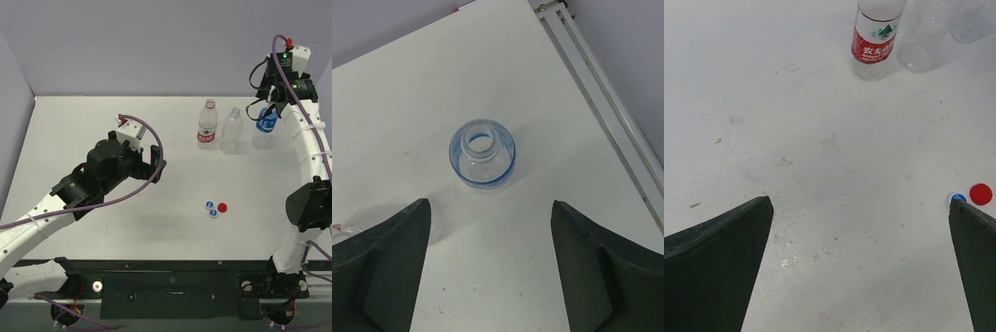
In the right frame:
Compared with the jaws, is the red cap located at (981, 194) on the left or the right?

That's right.

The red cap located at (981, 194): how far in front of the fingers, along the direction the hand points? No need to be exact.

7 inches along the approach axis.

